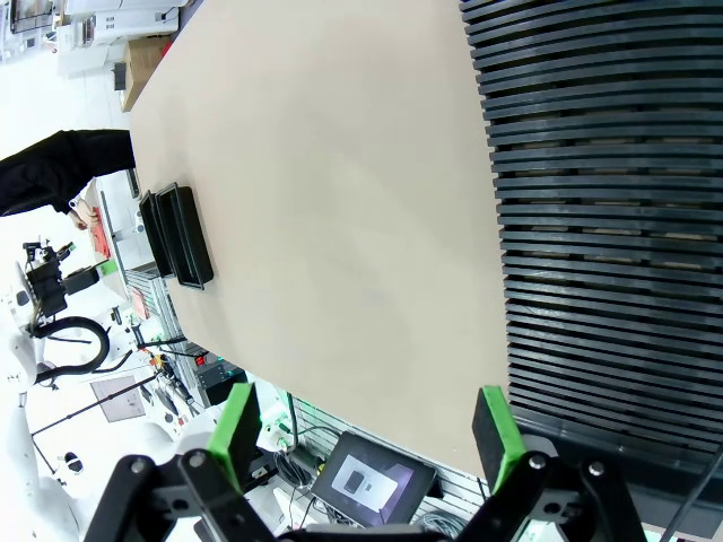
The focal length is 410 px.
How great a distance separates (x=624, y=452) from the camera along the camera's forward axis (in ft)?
0.669

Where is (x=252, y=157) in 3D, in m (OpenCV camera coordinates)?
(-0.131, -0.148, 0.459)

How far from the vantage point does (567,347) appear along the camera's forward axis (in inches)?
8.81

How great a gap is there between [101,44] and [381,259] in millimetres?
3186

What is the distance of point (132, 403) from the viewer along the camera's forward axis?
8.663 ft

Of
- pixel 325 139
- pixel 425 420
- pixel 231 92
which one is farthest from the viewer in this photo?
pixel 231 92

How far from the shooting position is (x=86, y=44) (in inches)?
78.66

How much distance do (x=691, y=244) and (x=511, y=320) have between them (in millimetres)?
127

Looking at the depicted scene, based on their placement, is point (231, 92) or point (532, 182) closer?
point (532, 182)

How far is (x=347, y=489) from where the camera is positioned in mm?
682

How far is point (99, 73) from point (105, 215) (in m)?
2.178

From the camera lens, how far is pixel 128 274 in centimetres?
218.1

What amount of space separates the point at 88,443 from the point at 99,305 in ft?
3.818

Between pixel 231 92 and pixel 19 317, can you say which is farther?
pixel 19 317

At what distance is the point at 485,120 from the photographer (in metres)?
0.239

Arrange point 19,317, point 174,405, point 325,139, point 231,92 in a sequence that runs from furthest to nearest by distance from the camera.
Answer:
point 174,405, point 19,317, point 231,92, point 325,139

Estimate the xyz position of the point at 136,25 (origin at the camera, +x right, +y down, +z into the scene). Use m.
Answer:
(-1.509, -1.711, 2.015)

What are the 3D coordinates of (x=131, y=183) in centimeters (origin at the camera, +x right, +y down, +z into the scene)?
(-191.1, -80.8, 291.9)

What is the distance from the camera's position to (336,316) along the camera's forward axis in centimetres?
43.6

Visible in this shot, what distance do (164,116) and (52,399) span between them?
9.737 ft

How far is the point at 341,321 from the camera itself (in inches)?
16.98

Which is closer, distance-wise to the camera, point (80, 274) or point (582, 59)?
point (582, 59)

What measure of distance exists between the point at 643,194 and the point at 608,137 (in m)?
0.034
